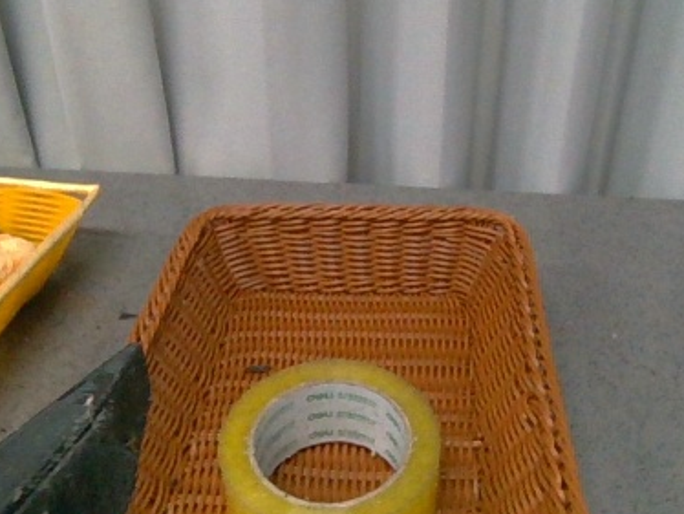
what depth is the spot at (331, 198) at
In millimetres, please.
around 711 mm
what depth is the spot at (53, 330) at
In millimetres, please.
around 549 mm
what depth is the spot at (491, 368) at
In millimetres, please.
around 459 mm
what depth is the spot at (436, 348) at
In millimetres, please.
around 498 mm
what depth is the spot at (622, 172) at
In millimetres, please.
around 711 mm
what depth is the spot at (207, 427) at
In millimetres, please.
around 451 mm
